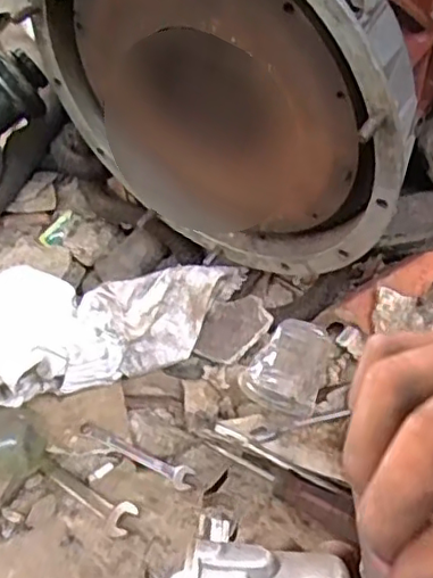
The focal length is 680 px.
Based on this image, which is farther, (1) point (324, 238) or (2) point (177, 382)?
(2) point (177, 382)

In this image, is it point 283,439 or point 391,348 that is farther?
point 283,439

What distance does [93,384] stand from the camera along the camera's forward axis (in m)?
0.665

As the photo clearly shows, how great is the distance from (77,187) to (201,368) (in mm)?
281

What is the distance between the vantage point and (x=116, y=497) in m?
0.617

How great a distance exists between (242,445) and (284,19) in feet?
1.229

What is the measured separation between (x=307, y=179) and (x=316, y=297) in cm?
16.3

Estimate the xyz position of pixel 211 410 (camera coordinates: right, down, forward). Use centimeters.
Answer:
(-0.3, 11.5, 66.8)

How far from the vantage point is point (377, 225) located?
515 mm

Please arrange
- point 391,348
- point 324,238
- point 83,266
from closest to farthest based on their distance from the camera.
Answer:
point 391,348, point 324,238, point 83,266

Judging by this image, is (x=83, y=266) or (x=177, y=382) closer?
(x=177, y=382)

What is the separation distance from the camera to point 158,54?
0.533 meters

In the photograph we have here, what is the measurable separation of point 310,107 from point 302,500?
0.327m

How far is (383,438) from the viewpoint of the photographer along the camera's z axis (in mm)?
201

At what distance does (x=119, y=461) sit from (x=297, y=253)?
250mm

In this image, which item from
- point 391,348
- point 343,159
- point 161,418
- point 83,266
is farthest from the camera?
point 83,266

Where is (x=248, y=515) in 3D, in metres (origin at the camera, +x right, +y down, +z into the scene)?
(0.028, 0.192, 0.599)

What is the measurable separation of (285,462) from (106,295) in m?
0.242

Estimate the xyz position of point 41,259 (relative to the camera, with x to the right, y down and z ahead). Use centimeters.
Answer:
(-18.9, -3.3, 76.0)

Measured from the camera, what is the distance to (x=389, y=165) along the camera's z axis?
1.507ft

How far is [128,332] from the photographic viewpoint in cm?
68.6

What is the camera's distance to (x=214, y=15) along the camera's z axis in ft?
1.551

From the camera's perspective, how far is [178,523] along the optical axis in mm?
595
